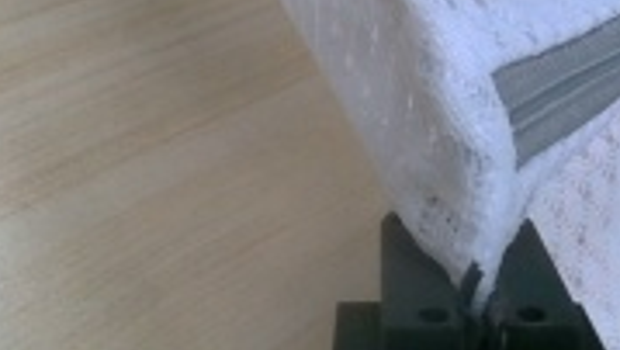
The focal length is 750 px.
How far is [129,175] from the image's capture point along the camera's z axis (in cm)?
14.3

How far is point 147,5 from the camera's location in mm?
161

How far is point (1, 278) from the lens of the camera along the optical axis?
12.4 centimetres

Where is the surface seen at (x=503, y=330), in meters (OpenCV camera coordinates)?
(0.020, 0.016, 0.076)

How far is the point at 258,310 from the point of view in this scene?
146 millimetres

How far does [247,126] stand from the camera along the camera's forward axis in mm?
162

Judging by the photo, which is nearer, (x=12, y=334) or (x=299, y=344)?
(x=12, y=334)

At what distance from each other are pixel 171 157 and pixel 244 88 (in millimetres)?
26

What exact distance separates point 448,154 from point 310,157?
0.075 metres

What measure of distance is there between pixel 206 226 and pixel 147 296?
19 millimetres

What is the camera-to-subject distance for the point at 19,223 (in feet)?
0.423

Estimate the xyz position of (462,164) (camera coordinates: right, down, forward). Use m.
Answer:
(0.019, -0.001, 0.094)

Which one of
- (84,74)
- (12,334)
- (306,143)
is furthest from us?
(306,143)

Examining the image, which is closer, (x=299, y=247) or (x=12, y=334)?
(x=12, y=334)

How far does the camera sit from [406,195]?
10.2cm

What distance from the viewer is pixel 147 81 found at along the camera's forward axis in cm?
15.3

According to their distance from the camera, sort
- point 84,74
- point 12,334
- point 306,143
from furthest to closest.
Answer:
point 306,143 → point 84,74 → point 12,334

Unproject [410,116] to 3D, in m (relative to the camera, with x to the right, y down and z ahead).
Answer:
(0.014, -0.008, 0.100)

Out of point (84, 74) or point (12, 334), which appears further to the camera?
point (84, 74)

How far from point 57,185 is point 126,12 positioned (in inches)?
1.65

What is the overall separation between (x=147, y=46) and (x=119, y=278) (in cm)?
5.0

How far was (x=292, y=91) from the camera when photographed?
172mm

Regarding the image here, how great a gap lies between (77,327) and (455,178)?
0.229 ft
